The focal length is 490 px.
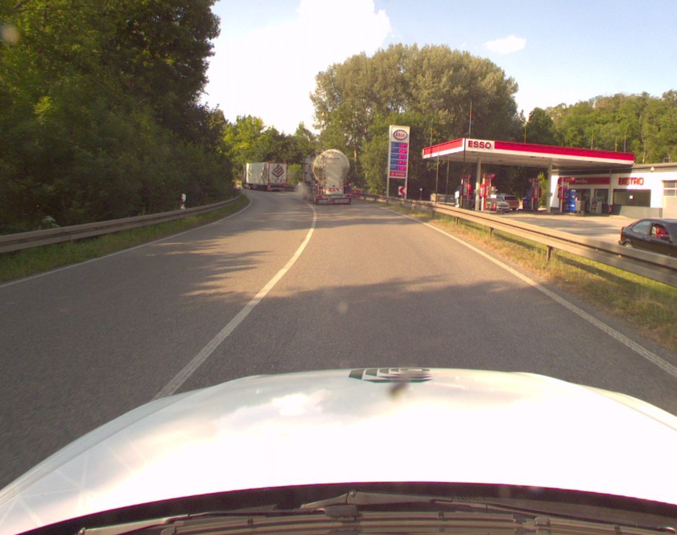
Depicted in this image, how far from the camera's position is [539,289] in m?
6.91

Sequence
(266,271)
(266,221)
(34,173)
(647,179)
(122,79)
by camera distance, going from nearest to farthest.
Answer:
(266,271), (34,173), (266,221), (122,79), (647,179)

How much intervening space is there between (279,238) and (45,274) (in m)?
6.21

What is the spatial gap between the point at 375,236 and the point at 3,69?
16.5m

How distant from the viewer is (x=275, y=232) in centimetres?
1623

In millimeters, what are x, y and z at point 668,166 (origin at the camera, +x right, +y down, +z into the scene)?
(25142, -7418, 34838)

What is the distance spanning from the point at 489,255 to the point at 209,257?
5.87 meters

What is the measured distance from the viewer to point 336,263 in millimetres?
9759

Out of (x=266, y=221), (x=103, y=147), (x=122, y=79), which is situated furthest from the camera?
(x=122, y=79)

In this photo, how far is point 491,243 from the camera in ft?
39.6

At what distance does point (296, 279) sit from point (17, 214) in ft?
34.6

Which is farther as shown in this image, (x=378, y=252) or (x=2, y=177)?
(x=2, y=177)

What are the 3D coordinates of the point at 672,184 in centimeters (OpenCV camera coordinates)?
(2562, -611, 3525)

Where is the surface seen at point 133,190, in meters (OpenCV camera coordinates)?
(-6.18, -2.36, 15.55)

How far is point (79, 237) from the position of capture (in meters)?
11.8

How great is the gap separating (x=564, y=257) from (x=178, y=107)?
36.8 meters

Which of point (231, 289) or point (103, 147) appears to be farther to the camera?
point (103, 147)

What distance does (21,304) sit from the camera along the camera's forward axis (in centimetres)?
710

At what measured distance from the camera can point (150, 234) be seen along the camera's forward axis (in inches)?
585

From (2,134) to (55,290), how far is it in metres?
10.5

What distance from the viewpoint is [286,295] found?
7163 mm

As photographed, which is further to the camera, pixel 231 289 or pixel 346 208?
pixel 346 208

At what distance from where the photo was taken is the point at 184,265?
32.4ft
